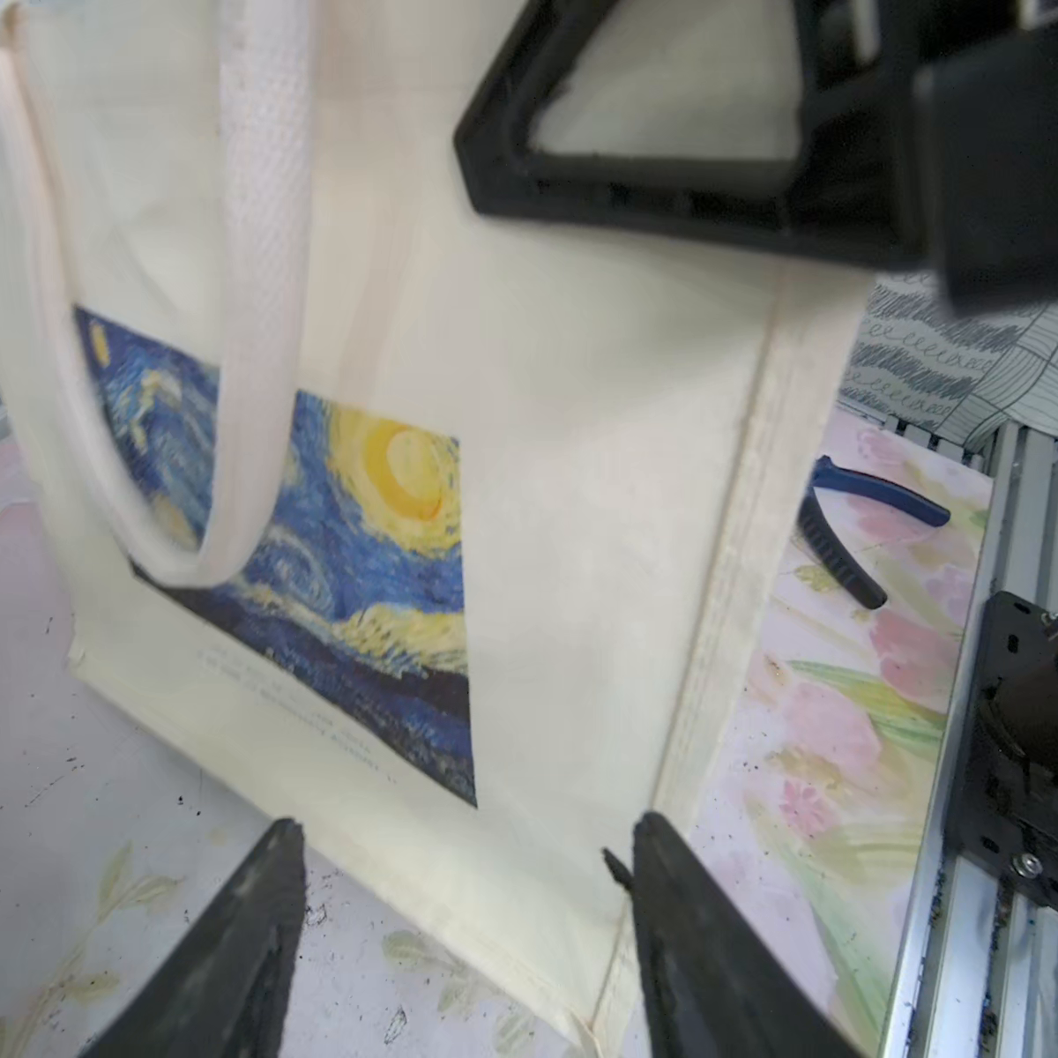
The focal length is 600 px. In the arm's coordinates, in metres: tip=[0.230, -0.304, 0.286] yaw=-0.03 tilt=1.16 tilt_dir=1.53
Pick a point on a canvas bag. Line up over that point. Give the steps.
Canvas bag: pixel (617, 372)
Where the gripper would land: (456, 979)
Error right in the picture: about 0.031 m
Error up in the picture: about 0.077 m
Picture right, in the arm's axes = (cos(yaw), sin(yaw)) = (cos(-0.03), sin(-0.03)) = (1.000, -0.030)
Picture up, in the arm's axes = (-sin(yaw), cos(yaw)) = (0.030, 1.000)
Move = error right * picture right + error up * picture up = 0.031 * (1.000, -0.030) + 0.077 * (0.030, 1.000) = (0.033, 0.076) m
Goal = tip + move = (0.230, -0.304) + (0.033, 0.076) = (0.263, -0.228) m
Distance to move = sqrt(0.033^2 + 0.076^2) = 0.083 m
Already lined up (within 0.02 m)? 0.083 >= 0.02, so no
